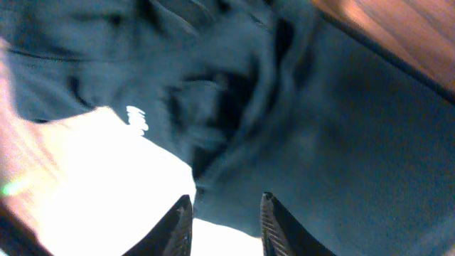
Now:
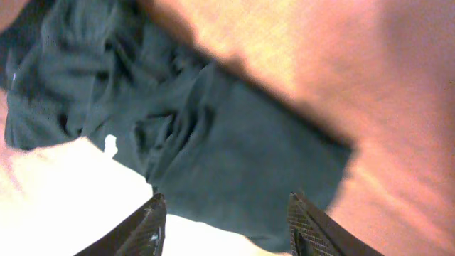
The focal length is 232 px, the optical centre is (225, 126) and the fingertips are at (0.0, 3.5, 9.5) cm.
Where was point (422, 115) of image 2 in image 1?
out of view
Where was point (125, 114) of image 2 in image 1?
[152, 77]
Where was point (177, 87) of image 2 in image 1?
[222, 34]
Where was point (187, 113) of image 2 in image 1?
[242, 73]
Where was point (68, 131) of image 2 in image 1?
[84, 100]
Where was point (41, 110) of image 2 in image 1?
[45, 73]
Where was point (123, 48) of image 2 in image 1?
out of view
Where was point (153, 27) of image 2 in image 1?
out of view
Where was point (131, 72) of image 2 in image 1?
[158, 14]
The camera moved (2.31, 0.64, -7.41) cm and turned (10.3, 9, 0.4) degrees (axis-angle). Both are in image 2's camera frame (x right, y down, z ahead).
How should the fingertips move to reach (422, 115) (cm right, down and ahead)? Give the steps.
In image 1: out of view, so can't triangulate
Depth ≈ 23.1 cm
Right of the camera ≈ 20.0 cm
Down from the camera ≈ -1.1 cm
Offset = (right, down, depth) - fingertips = (20.0, -1.1, 23.1) - (0.0, 3.5, 9.5) = (20.0, -4.6, 13.6) cm
If I closed now, would that point be between the fingertips? no
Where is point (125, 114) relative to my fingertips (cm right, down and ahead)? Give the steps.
In image 1: (152, 77)
Lens distortion: small
Without the rotation = (152, 77) rotated by (-10.3, -9, -0.4) degrees = (111, 118)
Shift in x = 111 - 125 = -14 px
Pixels from centre = 111 - 225 = -114 px
Depth = (focal length * move right - pixels from centre * move ahead) / shift = (232 * 2.31 - (-114) * (-7.41)) / (-14) = (535.92 - 844.74) / (-14) = -308.82 / (-14) = 22.1 cm
Right of the camera = (x - centre x) * depth / focal length = (125 - 225) * 22.1 / 232 = -9.5 cm
Down from the camera = (y - centre y) * depth / focal length = (114 - 126) * 22.1 / 232 = -1.1 cm
Offset = (right, down, depth) - fingertips = (-9.5, -1.1, 22.1) - (0.0, 3.5, 9.5) = (-9.5, -4.6, 12.6) cm
If I closed now, would that point be between the fingertips? no
